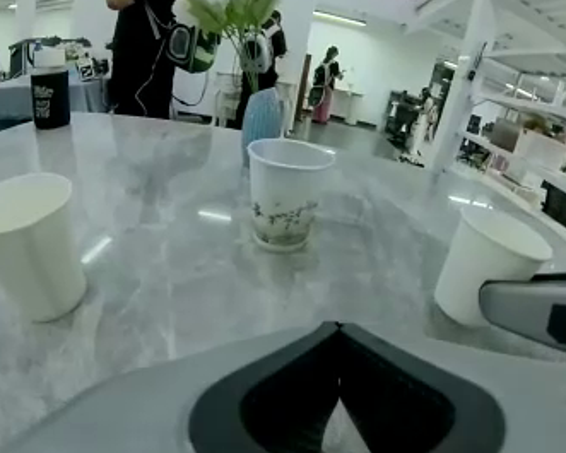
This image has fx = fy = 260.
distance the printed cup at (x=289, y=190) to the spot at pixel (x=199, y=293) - 4.0 inches.
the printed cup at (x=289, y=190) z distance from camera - 7.9 inches.
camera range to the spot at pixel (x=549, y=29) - 62.8 inches.
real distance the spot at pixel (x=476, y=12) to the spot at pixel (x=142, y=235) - 130.3 inches.
